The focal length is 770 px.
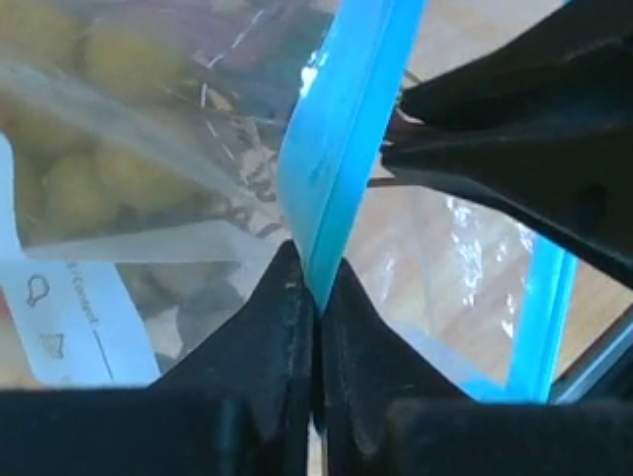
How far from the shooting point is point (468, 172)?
0.144m

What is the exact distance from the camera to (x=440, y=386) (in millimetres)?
85

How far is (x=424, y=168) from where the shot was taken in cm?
15.9

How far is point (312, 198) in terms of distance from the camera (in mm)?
108

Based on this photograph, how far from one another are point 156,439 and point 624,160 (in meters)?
0.083

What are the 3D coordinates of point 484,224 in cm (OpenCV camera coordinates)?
(9.7, -0.9, 44.8)

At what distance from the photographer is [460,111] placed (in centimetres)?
15.2

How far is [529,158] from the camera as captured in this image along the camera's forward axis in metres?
0.125

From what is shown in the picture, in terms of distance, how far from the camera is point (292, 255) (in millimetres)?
135

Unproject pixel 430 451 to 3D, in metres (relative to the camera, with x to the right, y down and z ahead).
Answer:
(0.005, 0.009, 0.034)

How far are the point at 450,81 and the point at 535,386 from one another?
11.8 cm

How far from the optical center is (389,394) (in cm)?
8.0

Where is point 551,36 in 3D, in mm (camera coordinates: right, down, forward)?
(39, -33, 125)

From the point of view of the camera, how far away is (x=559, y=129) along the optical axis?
122 mm
